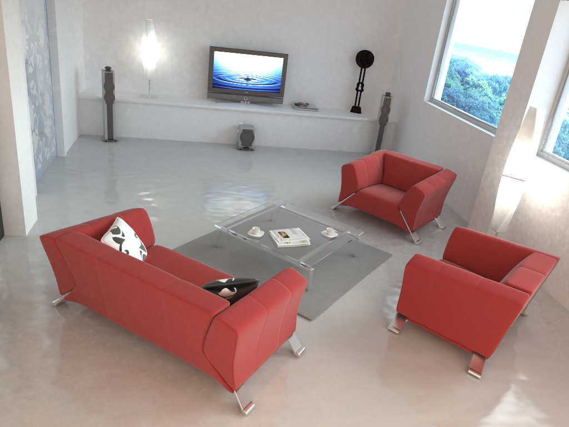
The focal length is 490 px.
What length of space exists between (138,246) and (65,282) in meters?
0.59

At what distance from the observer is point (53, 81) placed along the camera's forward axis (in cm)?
673

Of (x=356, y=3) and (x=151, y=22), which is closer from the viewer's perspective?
(x=151, y=22)

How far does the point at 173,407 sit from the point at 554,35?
16.3ft

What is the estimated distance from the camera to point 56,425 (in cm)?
295

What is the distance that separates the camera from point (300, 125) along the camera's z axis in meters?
8.80

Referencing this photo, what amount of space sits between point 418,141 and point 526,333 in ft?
14.3

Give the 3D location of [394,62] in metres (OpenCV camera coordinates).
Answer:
(2.05, -2.82, 9.21)

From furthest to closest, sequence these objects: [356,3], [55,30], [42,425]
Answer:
[356,3]
[55,30]
[42,425]

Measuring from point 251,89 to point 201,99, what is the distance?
35.5 inches

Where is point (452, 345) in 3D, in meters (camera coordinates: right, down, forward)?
(1.41, 1.11, 4.13)

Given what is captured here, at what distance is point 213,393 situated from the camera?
333 centimetres

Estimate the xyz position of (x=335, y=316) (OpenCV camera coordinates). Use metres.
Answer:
(0.44, 0.90, 4.31)

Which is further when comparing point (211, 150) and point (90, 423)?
point (211, 150)

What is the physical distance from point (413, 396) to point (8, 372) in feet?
9.13

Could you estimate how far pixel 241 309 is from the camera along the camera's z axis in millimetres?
3025

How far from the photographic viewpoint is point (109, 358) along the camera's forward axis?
352cm

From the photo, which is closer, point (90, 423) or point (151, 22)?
point (90, 423)

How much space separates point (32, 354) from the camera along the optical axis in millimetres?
3469

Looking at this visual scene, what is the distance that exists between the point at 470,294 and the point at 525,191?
239 cm

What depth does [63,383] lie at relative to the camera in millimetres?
3255

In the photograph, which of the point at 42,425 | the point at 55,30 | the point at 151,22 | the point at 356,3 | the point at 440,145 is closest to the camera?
the point at 42,425

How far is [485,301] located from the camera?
3661 millimetres
